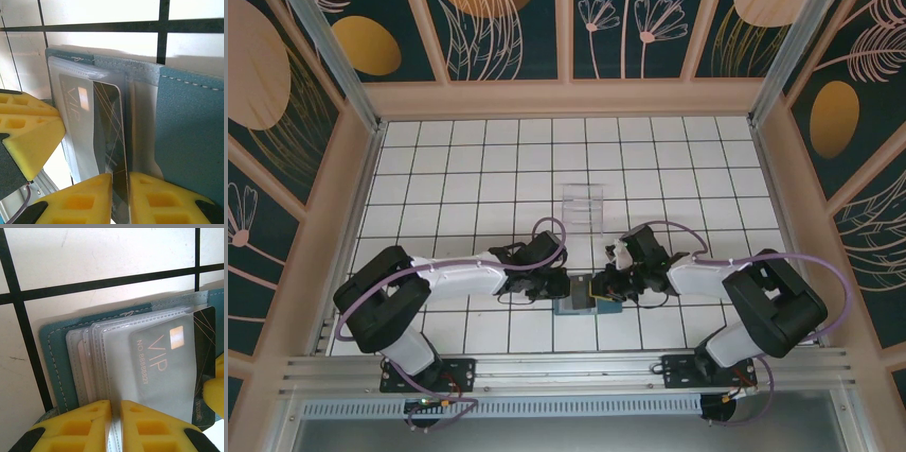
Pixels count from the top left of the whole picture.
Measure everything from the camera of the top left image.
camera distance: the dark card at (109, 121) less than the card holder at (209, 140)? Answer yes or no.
no

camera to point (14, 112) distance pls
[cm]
approx. 12 centimetres

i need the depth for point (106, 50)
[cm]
approx. 9 centimetres

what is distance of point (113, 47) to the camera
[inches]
approx. 3 inches

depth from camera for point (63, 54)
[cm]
approx. 12 centimetres

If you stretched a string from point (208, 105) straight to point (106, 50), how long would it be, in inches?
approx. 2 inches

